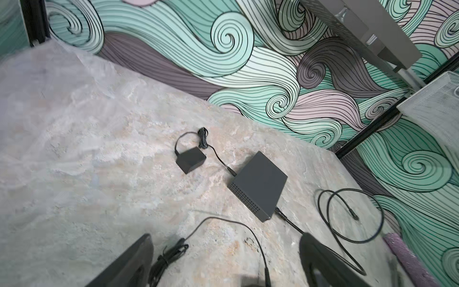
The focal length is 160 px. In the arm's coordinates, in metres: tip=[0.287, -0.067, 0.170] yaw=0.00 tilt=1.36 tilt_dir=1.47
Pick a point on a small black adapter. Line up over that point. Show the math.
Small black adapter: at (190, 159)
Going straight down, the gripper lands: below the picture
Gap right in the picture ~ -0.008 m
Gap up in the picture ~ 0.191 m
Picture right, in the arm's axes = (cos(yaw), sin(yaw)) = (cos(0.00), sin(0.00)) = (1.000, 0.000)
Picture up, in the arm's axes = (-sin(yaw), cos(yaw)) = (0.000, 1.000)
Move = gap right * picture right + gap up * picture up = -0.008 * (1.000, 0.000) + 0.191 * (0.000, 1.000) = (-0.008, 0.191) m
Target = tip + move = (0.287, -0.067) + (-0.008, 0.191) = (0.279, 0.124) m
Distance to move = sqrt((-0.008)**2 + 0.191**2) = 0.191 m
Already lined up (within 0.02 m)? 0.191 >= 0.02, so no
